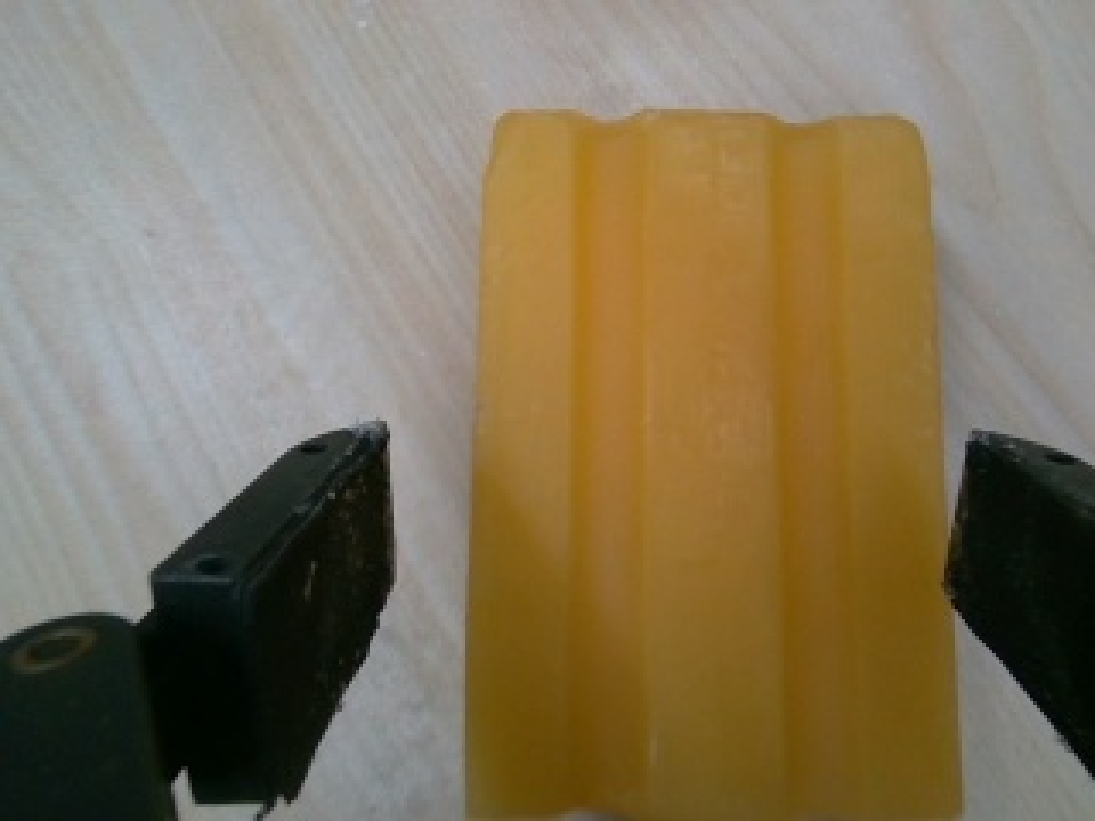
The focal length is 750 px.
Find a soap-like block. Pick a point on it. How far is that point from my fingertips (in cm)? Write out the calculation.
Where the fingertips would meet: pixel (656, 453), depth ≈ 11.2 cm
Soap-like block: pixel (713, 463), depth ≈ 11.5 cm
Forward = object depth - fingertip depth = 11.5 - 11.2 = 0.3 cm
Right of the fingertips ≈ 0.9 cm
Down from the fingertips ≈ 0.2 cm
Straight-line distance = √(forward² + right² + down²) = √(0.3² + 0.9² + 0.2²) = 1.0 cm
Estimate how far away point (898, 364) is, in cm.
11.8
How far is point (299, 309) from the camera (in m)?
0.146
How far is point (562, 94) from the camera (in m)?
0.152
